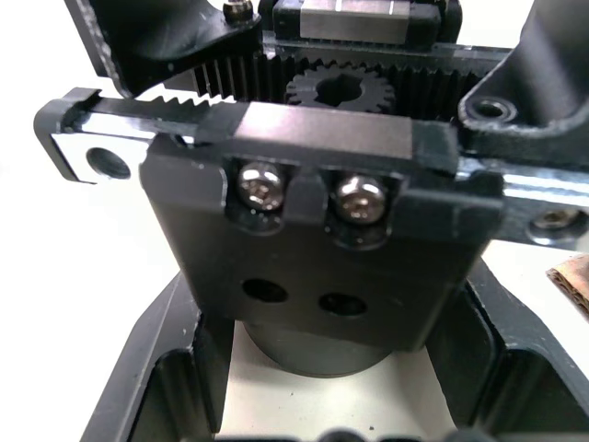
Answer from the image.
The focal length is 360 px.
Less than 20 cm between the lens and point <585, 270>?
Yes
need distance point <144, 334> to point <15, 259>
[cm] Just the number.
7.4
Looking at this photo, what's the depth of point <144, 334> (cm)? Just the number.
6.3
